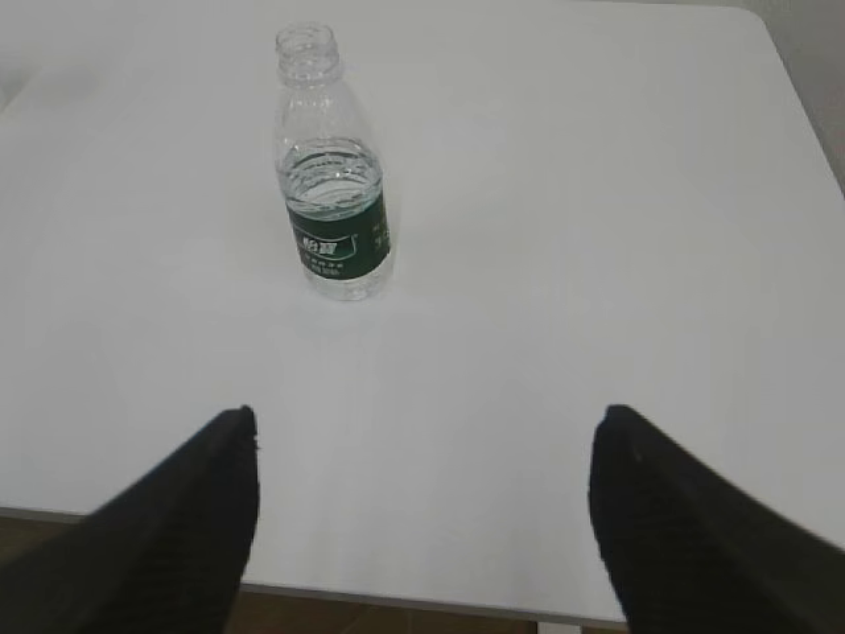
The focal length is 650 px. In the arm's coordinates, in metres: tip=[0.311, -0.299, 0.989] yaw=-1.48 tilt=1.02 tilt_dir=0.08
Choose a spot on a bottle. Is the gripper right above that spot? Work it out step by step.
Bottle: at (326, 161)
Where the gripper would land: (408, 619)
Offset right in the picture ≈ -0.042 m
Offset up in the picture ≈ 0.209 m
Picture right, in the arm's axes = (cos(yaw), sin(yaw)) = (cos(-1.48), sin(-1.48)) = (0.091, -0.996)
Picture up, in the arm's axes = (-sin(yaw), cos(yaw)) = (0.996, 0.091)
Move = offset right × picture right + offset up × picture up = -0.042 × (0.091, -0.996) + 0.209 × (0.996, 0.091) = (0.204, 0.061) m
New position = tip + move = (0.311, -0.299) + (0.204, 0.061) = (0.515, -0.238) m
Length of the move = √(0.204² + 0.061²) = 0.213 m
Lined up (within 0.02 m)? 0.213 ≥ 0.02, so no
